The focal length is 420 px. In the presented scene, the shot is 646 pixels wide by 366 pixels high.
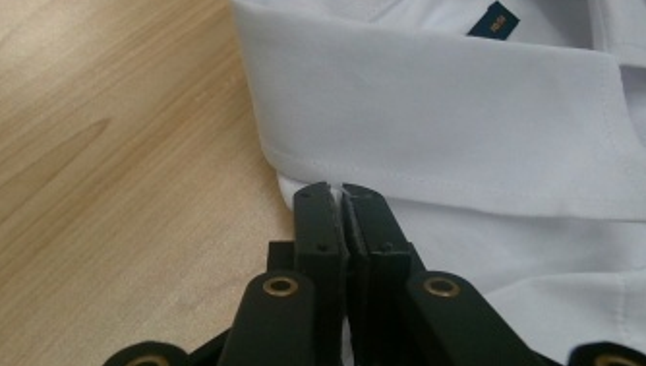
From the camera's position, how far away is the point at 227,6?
6.01 inches

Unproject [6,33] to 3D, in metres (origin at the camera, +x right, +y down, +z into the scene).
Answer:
(-0.106, -0.050, 0.135)

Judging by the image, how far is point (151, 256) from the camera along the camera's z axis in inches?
4.26

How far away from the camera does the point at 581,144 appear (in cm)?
9.7

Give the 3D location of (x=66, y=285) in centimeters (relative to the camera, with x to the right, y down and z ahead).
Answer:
(-6.5, 2.6, 10.2)

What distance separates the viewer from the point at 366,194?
0.093 metres

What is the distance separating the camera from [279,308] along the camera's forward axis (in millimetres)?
63

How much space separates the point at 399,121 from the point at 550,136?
0.114ft

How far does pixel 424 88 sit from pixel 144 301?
0.084 m

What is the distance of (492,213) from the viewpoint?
97mm

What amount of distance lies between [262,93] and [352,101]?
0.78 inches

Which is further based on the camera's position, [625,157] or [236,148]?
[236,148]

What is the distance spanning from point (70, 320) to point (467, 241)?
0.097 metres

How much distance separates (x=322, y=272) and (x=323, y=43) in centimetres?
4.6

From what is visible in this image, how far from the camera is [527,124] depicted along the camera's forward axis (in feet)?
0.313

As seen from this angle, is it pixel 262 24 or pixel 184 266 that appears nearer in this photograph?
pixel 262 24

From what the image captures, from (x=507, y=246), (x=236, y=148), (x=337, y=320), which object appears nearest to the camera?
(x=337, y=320)

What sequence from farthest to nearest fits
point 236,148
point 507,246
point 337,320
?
point 236,148 → point 507,246 → point 337,320

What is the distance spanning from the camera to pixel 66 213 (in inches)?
4.34

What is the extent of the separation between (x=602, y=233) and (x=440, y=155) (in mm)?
43

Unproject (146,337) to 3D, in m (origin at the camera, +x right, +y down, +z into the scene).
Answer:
(-0.044, 0.038, 0.099)

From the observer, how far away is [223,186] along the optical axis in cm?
12.0
